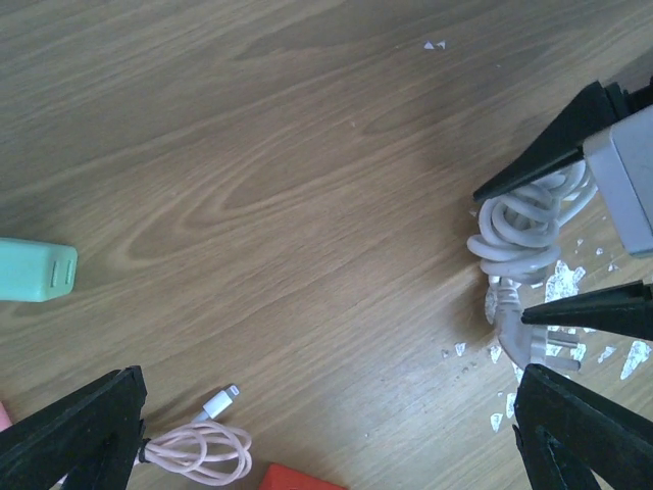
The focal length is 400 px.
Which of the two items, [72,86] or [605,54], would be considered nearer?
[72,86]

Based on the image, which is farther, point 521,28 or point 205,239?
point 521,28

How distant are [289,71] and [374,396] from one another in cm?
20.8

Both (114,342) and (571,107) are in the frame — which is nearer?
(571,107)

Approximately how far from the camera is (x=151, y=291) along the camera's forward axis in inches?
8.86

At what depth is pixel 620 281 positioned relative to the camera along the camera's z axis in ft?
0.970

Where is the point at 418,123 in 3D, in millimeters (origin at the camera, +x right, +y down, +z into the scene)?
(61, -82, 261)

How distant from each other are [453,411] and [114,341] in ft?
0.706

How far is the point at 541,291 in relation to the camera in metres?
0.280

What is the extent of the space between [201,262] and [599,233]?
11.05 inches

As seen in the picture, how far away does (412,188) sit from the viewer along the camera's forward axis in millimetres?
260

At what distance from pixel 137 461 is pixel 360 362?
0.456 ft

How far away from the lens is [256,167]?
23.8 cm

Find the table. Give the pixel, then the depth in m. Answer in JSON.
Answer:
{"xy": [255, 184], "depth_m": 0.238}

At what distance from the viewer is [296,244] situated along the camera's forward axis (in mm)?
243

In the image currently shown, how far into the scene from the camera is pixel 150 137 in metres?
0.225

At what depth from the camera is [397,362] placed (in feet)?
0.843

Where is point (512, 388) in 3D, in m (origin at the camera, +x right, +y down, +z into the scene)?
(0.130, 0.096, 0.275)
